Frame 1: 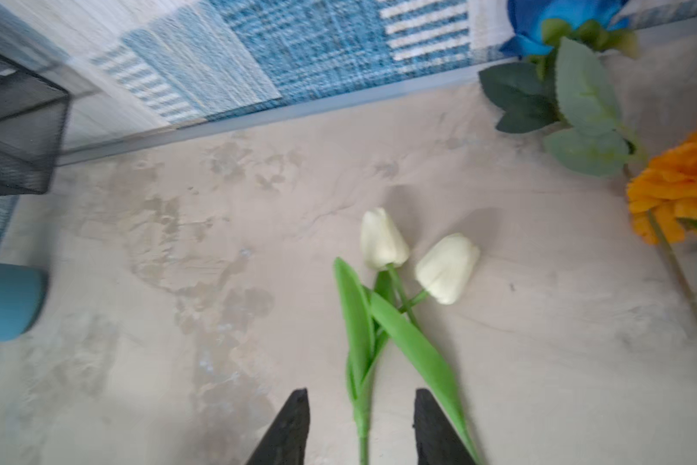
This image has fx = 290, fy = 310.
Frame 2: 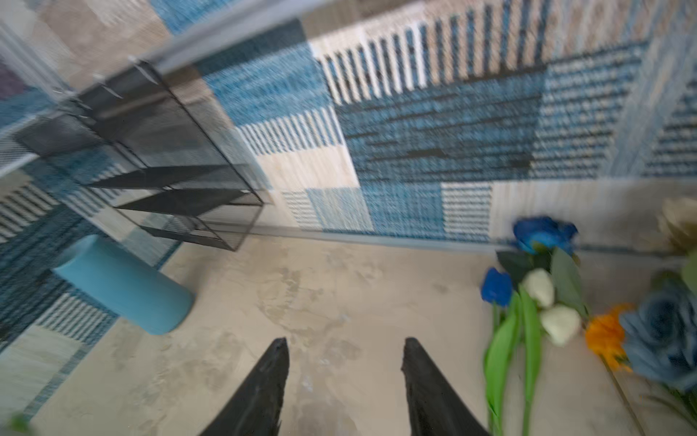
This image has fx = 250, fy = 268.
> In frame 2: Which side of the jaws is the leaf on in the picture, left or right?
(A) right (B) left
A
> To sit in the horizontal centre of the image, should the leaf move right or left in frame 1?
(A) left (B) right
A
